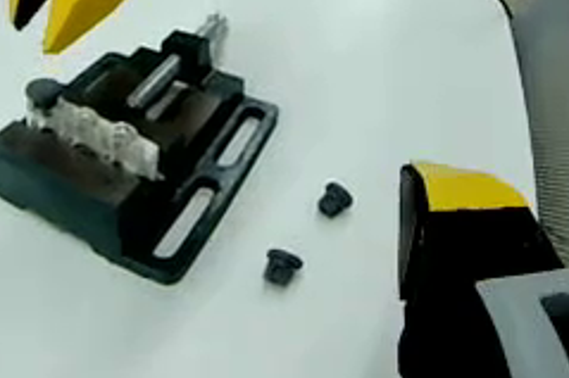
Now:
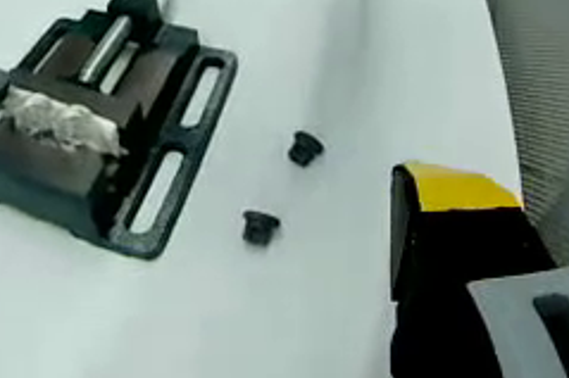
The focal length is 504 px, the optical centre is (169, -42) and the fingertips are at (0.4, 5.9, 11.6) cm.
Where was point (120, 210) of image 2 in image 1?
[146, 233]
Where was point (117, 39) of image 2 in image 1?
[167, 75]
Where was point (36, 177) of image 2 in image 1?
[70, 186]
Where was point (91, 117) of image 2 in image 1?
[135, 137]
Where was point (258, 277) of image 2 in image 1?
[276, 313]
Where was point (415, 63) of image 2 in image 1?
[446, 132]
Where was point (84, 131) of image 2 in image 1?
[124, 150]
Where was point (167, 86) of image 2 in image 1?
[209, 125]
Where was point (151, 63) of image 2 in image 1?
[196, 102]
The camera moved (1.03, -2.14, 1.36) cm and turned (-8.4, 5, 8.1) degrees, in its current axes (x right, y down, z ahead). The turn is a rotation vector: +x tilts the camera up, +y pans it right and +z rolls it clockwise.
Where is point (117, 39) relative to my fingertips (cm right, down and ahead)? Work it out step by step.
Match in image 1: (167, 75)
Lens distortion: small
Without the rotation = (167, 75) rotated by (8.4, -5, -8.1) degrees = (135, 2)
Parallax in y = 2 − 39 = -37 px
Pixels from centre = 2 − (-42) = 44 px
Depth = (focal length × move down − pixels from centre × move ahead) ÷ parallax = (504 × (-2.14) − 44 × 1.36) ÷ (-37) = (-1078.56 − 59.84) ÷ (-37) = -1138.4 ÷ (-37) = 30.8 cm
Right of the camera = (x − centre x) × depth ÷ focal length = (117 − 169) × 30.8 ÷ 504 = -3.2 cm
Down from the camera = (y − centre y) × depth ÷ focal length = (39 − (-42)) × 30.8 ÷ 504 = 5.0 cm
From the fingertips = (right, down, depth) − fingertips = (-3.2, 5.0, 30.8) − (0.4, 5.9, 11.6) = (-3.6, -0.9, 19.2) cm
Between the fingers? no
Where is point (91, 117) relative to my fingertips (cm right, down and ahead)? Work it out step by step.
Match in image 1: (135, 137)
Lens distortion: small
Without the rotation = (135, 137) rotated by (8.4, -5, -8.1) degrees = (113, 64)
Parallax in y = 64 − 117 = -53 px
Pixels from centre = 64 − (-42) = 106 px
Depth = (focal length × move down − pixels from centre × move ahead) ÷ parallax = (504 × (-2.14) − 106 × 1.36) ÷ (-53) = (-1078.56 − 144.16) ÷ (-53) = -1222.72 ÷ (-53) = 23.1 cm
Right of the camera ≈ -3.7 cm
Down from the camera ≈ 7.6 cm
From the fingertips = (right, down, depth) − fingertips = (-3.7, 7.6, 23.1) − (0.4, 5.9, 11.6) = (-4.1, 1.7, 11.5) cm
Between the fingers? no
